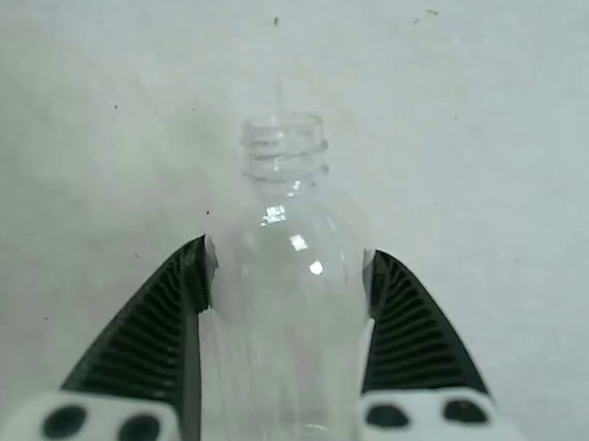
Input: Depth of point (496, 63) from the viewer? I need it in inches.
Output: 6.1
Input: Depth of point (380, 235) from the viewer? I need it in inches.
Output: 6.4
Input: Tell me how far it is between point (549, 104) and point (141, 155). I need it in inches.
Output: 5.6
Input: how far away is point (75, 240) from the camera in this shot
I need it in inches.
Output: 6.5
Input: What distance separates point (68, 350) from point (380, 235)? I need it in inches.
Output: 4.8
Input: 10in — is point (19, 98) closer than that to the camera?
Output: Yep
